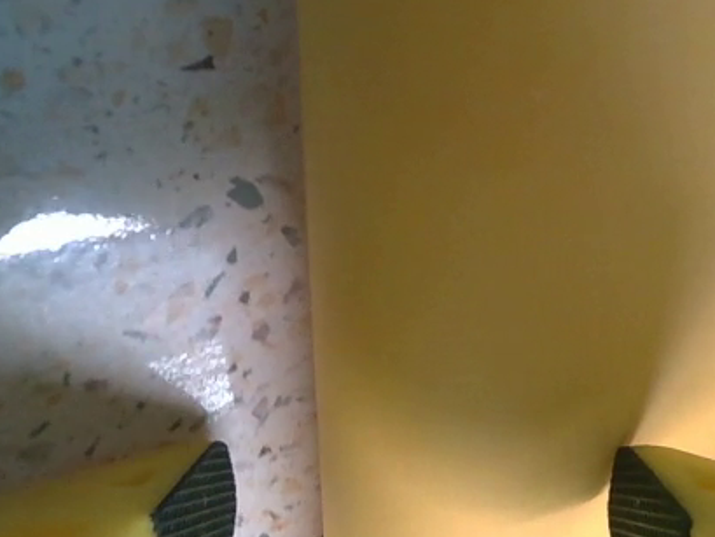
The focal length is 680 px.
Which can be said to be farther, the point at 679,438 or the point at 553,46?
the point at 679,438

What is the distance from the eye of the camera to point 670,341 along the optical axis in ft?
0.28

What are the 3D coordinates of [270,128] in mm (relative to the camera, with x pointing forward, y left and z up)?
(73, 9, 15)

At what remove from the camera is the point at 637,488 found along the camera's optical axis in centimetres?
8.2

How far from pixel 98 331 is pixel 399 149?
1.49 inches

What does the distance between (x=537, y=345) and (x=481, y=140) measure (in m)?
0.03

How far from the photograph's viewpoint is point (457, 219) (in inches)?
2.91

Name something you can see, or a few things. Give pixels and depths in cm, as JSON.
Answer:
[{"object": "paper", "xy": [586, 142], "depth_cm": 6.9}]

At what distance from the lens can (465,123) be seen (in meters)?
0.07

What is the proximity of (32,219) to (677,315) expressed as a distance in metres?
0.07

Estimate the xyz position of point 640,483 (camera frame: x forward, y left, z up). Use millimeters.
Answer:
(80, -34, -26)

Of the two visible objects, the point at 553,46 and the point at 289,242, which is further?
the point at 289,242

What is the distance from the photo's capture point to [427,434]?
94 mm

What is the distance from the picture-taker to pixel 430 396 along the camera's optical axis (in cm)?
8.9

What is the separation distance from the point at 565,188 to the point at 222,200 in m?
0.04

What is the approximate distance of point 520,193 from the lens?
7.2cm

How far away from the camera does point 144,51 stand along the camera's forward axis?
62 millimetres
